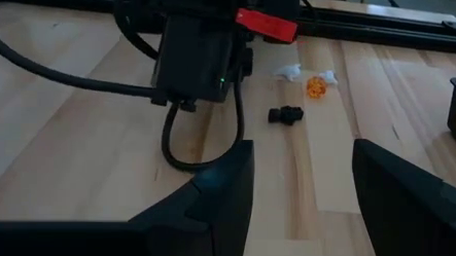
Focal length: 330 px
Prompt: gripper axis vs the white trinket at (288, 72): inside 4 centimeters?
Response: no

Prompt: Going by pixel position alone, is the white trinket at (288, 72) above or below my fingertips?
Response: above

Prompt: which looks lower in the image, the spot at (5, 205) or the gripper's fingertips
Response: the spot at (5, 205)

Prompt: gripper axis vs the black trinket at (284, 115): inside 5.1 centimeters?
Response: no

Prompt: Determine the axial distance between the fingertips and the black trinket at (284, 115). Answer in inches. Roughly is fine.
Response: about 8 inches

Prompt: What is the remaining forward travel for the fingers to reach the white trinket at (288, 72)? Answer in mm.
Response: about 295 millimeters

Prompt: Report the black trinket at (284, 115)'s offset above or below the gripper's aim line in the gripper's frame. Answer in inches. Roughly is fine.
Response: down 3 inches

